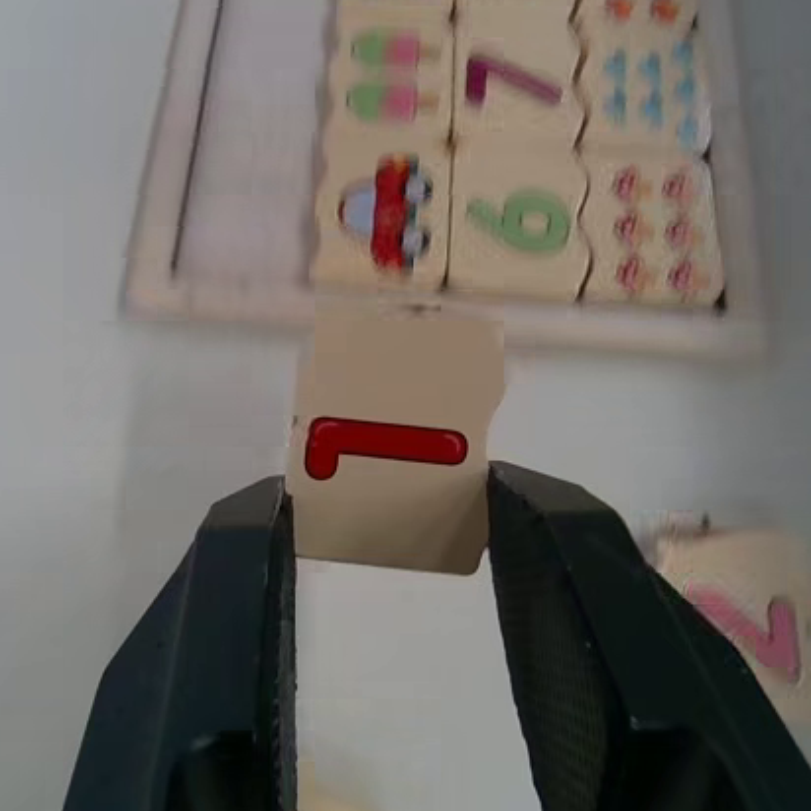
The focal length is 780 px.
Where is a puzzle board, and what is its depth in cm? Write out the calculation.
Pixel: (290, 79)
Edge pixels: (150, 150), (745, 150)
Apparent size = 745 - 150 = 595 px
Actual size ~ 13.2 cm
Distance = focal length * actual size / apparent size = 780 * 13.2 / 595 = 17.3 cm
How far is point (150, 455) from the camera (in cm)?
14.7
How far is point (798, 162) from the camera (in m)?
0.171
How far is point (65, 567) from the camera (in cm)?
13.9
